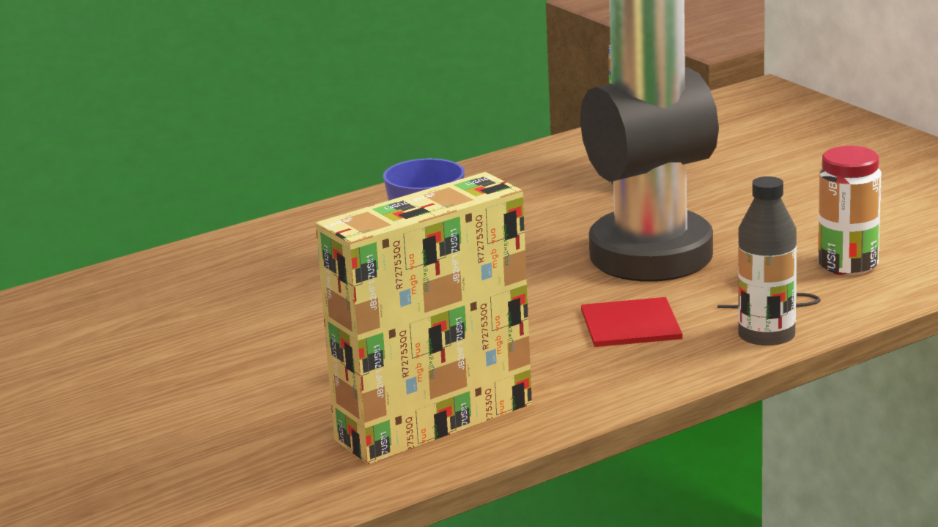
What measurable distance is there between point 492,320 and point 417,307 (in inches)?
3.44

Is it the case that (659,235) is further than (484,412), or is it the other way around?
(659,235)

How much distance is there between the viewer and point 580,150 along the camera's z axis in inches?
103.78

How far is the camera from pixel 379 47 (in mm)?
5323

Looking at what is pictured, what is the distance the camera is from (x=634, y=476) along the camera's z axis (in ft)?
10.872

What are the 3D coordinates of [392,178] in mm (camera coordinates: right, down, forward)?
(-83, -92, 2325)

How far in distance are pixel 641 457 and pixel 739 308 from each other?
1.262m

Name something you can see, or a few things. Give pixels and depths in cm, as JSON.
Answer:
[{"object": "tile", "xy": [631, 321], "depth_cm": 217.2}, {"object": "bottle", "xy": [766, 267], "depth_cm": 208.6}]

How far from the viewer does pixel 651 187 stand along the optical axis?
7.397 feet

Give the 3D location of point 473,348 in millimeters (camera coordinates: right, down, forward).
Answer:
(4, 78, 1968)

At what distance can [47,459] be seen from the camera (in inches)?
78.01

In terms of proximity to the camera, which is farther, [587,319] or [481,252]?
[587,319]

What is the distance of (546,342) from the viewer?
215.3cm

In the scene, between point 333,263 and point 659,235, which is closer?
point 333,263

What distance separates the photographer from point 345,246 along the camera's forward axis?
186.1 centimetres

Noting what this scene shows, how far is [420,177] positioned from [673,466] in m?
1.132

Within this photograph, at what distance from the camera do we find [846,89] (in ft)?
8.982

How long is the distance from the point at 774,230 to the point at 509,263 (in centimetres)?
28.4
